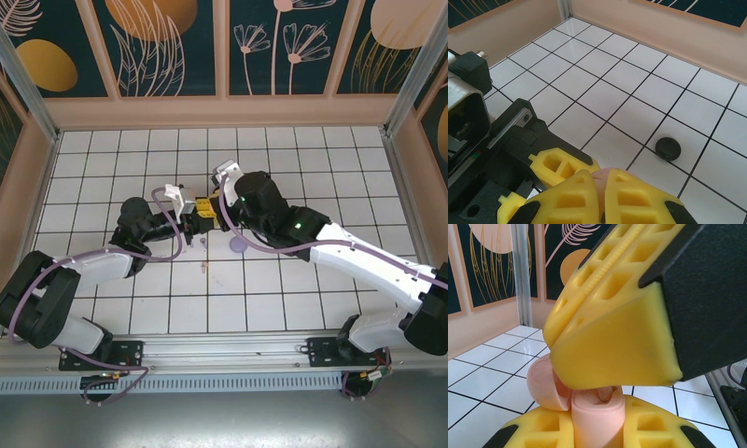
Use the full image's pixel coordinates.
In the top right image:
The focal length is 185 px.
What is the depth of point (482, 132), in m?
0.099
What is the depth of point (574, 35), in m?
0.638
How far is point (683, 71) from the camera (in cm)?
50.7
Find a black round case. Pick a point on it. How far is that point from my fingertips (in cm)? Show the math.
Where the fingertips would meet: pixel (601, 182), depth ≈ 9.3 cm
Black round case: pixel (668, 148), depth ≈ 36.0 cm
Forward = object depth - fingertip depth = 36.0 - 9.3 = 26.7 cm
Right of the fingertips ≈ 13.7 cm
Down from the fingertips ≈ 3.4 cm
Straight-line distance = √(forward² + right² + down²) = √(26.7² + 13.7² + 3.4²) = 30.2 cm
